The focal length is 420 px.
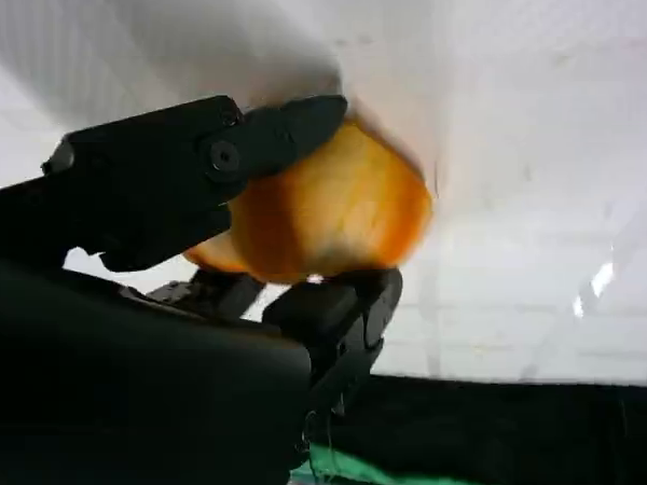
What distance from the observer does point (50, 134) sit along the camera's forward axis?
183 millimetres

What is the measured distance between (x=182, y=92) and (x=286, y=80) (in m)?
0.040

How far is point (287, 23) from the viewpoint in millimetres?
120

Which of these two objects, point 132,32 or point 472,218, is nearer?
point 132,32

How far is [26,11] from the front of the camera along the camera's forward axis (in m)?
0.130

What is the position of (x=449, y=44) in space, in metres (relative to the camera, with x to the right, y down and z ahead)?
(0.035, -0.055, 0.118)

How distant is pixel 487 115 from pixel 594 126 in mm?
33

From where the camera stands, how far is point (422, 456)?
2.793 ft

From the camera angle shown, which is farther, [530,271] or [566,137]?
[530,271]

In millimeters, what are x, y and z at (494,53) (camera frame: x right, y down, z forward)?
(47, -53, 118)

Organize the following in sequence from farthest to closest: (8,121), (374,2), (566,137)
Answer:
(8,121), (566,137), (374,2)

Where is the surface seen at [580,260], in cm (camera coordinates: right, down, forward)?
(12.6, 0.9, 20.7)

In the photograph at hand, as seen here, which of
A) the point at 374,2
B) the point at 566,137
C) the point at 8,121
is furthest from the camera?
the point at 8,121

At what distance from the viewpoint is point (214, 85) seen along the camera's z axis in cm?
14.5

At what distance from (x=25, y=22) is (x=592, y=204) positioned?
0.695 feet

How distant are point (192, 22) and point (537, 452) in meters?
0.878

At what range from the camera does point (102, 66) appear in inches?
5.70

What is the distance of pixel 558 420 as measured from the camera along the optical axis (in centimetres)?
73.7

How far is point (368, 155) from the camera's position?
5.49 inches

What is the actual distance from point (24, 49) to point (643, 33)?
187 mm

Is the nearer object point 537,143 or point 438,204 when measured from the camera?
point 537,143

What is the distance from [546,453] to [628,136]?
2.599 feet

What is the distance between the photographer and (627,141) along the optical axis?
138 mm
